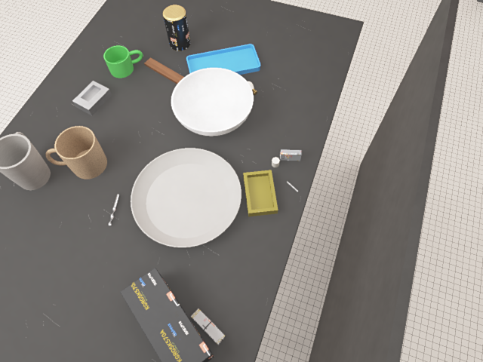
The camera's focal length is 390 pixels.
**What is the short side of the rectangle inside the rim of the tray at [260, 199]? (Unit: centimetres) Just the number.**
6

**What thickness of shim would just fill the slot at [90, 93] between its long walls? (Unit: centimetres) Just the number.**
3

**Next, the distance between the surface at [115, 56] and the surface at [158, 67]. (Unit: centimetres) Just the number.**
14

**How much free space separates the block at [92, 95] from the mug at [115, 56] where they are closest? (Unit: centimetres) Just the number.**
6

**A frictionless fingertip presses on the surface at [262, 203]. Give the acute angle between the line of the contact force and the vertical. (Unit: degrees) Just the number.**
0

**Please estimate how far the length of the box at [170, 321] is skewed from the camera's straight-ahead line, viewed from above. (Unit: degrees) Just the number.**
35

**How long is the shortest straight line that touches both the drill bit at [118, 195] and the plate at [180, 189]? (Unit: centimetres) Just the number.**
4

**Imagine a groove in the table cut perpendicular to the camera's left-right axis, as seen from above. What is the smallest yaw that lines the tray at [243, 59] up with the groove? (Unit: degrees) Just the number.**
77

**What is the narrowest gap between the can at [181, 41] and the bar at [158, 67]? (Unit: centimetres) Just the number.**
7

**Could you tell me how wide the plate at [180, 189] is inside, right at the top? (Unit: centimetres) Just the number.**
26

